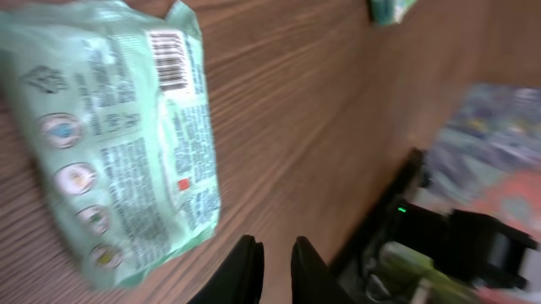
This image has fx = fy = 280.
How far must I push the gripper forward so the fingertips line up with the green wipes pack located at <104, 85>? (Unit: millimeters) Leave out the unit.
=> 29
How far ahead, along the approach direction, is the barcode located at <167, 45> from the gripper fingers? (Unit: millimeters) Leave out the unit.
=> 53
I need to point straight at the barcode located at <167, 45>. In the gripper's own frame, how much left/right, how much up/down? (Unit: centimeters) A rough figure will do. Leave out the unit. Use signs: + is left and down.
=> [4, -6]
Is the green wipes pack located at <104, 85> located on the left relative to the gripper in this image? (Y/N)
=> Y
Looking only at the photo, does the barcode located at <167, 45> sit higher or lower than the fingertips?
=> higher
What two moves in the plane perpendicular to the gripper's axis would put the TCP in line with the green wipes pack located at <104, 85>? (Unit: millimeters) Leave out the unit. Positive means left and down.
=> [60, -50]
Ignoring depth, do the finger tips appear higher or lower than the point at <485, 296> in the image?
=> higher
